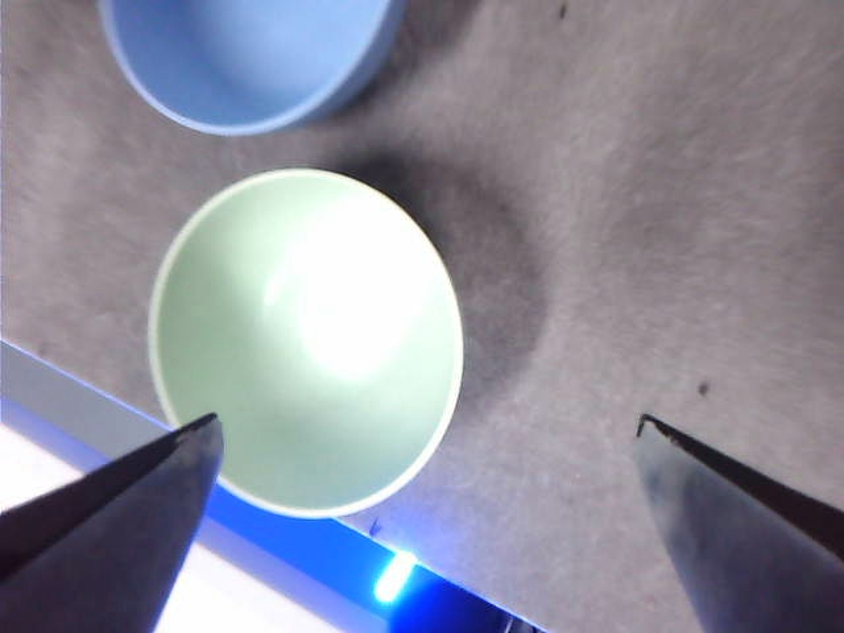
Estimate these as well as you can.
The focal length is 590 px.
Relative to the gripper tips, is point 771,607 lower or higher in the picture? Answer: Lower
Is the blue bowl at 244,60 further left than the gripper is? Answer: Yep
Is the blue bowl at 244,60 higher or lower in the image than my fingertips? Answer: Higher
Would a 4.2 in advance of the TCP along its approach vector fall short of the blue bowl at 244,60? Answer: Yep
